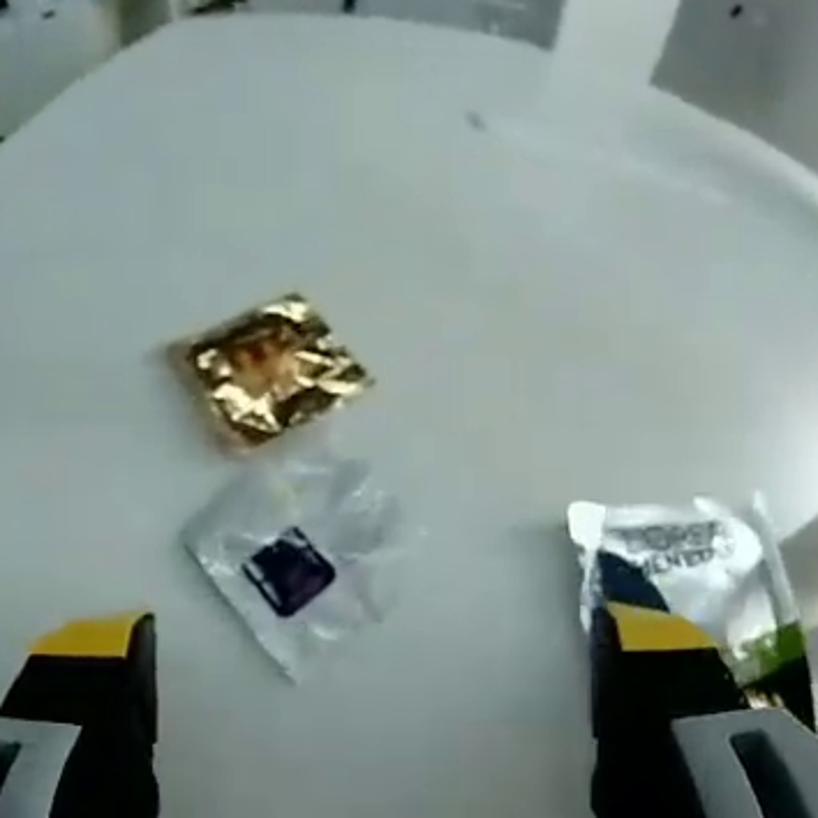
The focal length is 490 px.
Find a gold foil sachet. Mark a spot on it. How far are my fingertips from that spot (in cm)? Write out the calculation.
Where the fingertips would meet: pixel (347, 596), depth ≈ 12.4 cm
Gold foil sachet: pixel (269, 366), depth ≈ 18.7 cm
Ahead = object depth - fingertip depth = 18.7 - 12.4 = 6.3 cm
Right of the fingertips ≈ -3.1 cm
Down from the fingertips ≈ -6.6 cm
Total distance = sqrt(ahead^2 + right^2 + down^2) = sqrt(6.3^2 + (-3.1)^2 + (-6.6)^2) = 9.6 cm
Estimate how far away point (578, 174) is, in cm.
33.4
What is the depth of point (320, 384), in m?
0.184
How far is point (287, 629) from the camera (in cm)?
13.2
